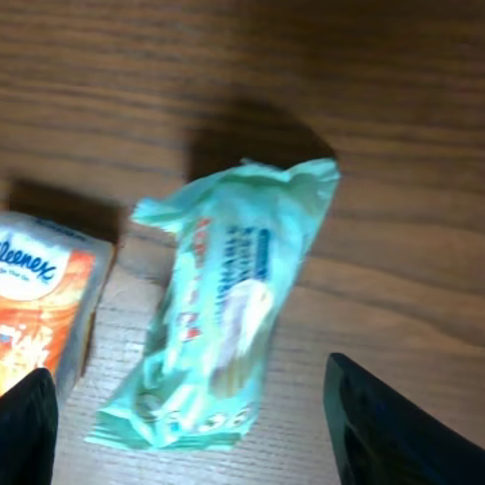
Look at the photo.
1. From the camera's view, the space between the small orange packet at pixel (39, 264) and the green packet at pixel (243, 216) lies on which side of the small orange packet at pixel (39, 264), right or left?
right
2. Is a leftward move in the image the correct choice for getting from the small orange packet at pixel (39, 264) to the green packet at pixel (243, 216)?
no
